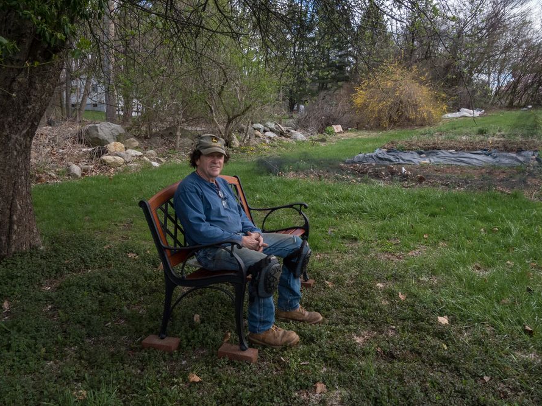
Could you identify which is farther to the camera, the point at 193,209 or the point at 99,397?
the point at 193,209

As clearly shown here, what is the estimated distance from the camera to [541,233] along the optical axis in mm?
5157

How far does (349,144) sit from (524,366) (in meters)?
14.7

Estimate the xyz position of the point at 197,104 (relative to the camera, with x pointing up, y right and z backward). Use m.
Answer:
(3.37, -2.49, -15.03)

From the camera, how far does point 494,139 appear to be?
45.6ft

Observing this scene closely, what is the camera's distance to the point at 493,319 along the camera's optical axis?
11.3ft

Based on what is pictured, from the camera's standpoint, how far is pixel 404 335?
327 centimetres

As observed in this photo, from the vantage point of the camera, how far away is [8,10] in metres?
4.02

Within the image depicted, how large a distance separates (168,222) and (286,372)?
412 cm

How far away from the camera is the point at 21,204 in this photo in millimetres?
4548

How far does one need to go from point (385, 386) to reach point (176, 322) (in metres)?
1.64

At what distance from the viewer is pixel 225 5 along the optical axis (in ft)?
21.5

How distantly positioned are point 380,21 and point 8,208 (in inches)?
185

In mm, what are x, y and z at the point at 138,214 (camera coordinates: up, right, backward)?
(-175, -2011, -6679)

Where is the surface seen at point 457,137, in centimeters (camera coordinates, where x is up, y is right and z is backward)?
(225, 643, -1517)

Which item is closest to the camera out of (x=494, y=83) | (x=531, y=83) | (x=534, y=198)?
(x=534, y=198)

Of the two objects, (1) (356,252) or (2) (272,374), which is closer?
(2) (272,374)

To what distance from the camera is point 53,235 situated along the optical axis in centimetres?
545

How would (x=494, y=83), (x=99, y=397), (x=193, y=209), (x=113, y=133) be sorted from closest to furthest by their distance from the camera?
(x=99, y=397)
(x=193, y=209)
(x=113, y=133)
(x=494, y=83)

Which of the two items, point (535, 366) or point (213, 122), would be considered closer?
point (535, 366)

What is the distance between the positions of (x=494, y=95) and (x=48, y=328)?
6.27m

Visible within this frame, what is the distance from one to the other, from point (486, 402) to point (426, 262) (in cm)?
216

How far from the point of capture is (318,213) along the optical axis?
6.70 m
